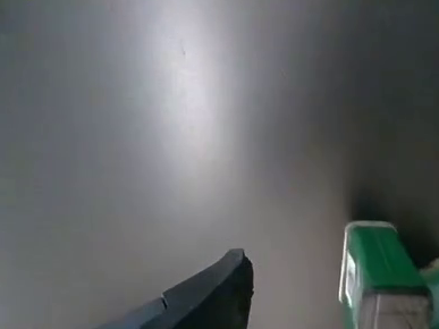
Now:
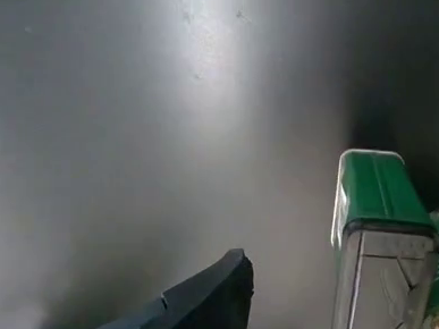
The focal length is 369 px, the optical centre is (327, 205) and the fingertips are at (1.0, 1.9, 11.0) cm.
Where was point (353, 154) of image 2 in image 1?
[358, 228]
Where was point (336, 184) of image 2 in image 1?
[342, 251]
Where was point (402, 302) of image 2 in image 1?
out of view
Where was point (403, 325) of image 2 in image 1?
out of view
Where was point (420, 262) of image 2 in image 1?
[419, 315]
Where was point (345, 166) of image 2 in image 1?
[351, 237]
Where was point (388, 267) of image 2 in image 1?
[396, 321]
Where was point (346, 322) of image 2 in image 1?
out of view
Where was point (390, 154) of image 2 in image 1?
[385, 225]
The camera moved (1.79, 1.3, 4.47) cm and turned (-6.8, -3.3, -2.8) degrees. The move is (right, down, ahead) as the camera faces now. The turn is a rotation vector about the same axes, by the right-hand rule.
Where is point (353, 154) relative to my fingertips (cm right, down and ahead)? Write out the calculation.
Match in image 1: (358, 228)
Lens distortion: small
Corrected for the turn = (358, 228) rotated by (6.8, 3.3, 2.8) degrees = (379, 186)
Disparity in y = 186 - 154 = 32 px
Pixels from centre = 186 - 205 = -19 px
Depth = (focal length · move down - pixels from centre · move ahead) / disparity = (369 · 1.3 - (-19) · 4.47) / 32 = (479.7 - (-84.93)) / 32 = 564.63 / 32 = 17.6 cm
Right of the camera = (x - centre x) · depth / focal length = (353 - 327) · 17.6 / 369 = 1.2 cm
Down from the camera = (y - centre y) · depth / focal length = (154 - 205) · 17.6 / 369 = -2.4 cm
From the fingertips = (right, down, depth) - fingertips = (1.2, -2.4, 17.6) - (1.0, 1.9, 11.0) = (0.2, -4.3, 6.6) cm
Between the fingers? no
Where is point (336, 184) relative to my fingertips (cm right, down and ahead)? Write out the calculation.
Match in image 1: (342, 251)
Lens distortion: small
Corrected for the turn = (342, 251) rotated by (6.8, 3.3, 2.8) degrees = (362, 208)
Disparity in x = 362 - 336 = 26 px
Pixels from centre = 362 - 327 = 35 px
Depth = (focal length · move right - pixels from centre · move ahead) / disparity = (369 · 1.79 - 35 · 4.47) / 26 = (660.51 - 156.45) / 26 = 504.06 / 26 = 19.4 cm
Right of the camera = (x - centre x) · depth / focal length = (336 - 327) · 19.4 / 369 = 0.5 cm
Down from the camera = (y - centre y) · depth / focal length = (184 - 205) · 19.4 / 369 = -1.1 cm
From the fingertips = (right, down, depth) - fingertips = (0.5, -1.1, 19.4) - (1.0, 1.9, 11.0) = (-0.5, -3.0, 8.4) cm
Between the fingers? no
